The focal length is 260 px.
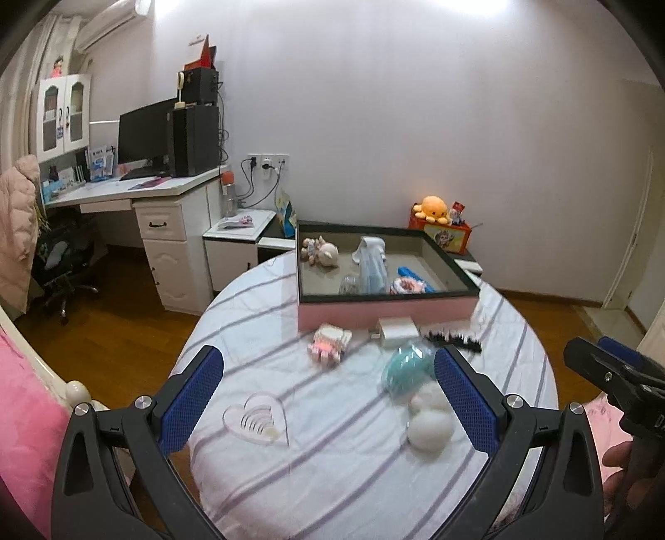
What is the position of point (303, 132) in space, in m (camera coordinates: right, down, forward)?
(-0.124, -0.773, 1.253)

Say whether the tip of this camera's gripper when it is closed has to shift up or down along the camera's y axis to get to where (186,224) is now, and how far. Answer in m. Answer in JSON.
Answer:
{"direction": "up", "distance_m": 0.258}

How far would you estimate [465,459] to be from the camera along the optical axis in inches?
7.12

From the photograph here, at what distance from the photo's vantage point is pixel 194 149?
1.032 meters

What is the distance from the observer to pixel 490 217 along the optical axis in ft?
4.569

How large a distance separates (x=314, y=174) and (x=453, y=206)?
85.4 cm

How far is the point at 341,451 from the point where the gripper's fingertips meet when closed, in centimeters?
15.0

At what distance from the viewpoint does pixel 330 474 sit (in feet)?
0.581

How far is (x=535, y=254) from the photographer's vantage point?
1471 millimetres

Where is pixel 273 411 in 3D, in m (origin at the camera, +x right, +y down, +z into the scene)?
(-0.054, 0.141, 0.231)

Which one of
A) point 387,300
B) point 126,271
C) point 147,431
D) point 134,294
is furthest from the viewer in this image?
point 126,271

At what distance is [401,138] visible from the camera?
48.21 inches

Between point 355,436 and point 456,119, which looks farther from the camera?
point 456,119

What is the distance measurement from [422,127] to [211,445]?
1524mm

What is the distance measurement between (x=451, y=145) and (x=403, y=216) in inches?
20.82

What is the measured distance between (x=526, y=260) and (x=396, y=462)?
78.10 inches

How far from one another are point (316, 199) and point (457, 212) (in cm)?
85.5

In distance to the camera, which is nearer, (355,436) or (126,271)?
(355,436)

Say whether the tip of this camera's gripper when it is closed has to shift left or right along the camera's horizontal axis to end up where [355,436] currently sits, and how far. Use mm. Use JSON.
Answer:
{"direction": "right", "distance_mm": 29}

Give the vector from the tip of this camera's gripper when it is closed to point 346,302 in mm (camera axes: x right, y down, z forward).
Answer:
(25, 2, 192)

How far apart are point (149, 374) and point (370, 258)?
1157 mm

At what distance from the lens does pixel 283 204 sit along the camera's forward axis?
128.1 centimetres

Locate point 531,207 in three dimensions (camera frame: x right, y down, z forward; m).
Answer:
(1.417, -0.453, 1.303)

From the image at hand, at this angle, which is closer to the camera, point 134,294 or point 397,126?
point 397,126

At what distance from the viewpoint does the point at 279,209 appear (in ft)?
4.609

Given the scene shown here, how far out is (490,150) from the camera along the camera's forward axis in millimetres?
1170

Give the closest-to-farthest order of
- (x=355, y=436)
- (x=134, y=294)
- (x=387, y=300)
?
(x=355, y=436)
(x=387, y=300)
(x=134, y=294)
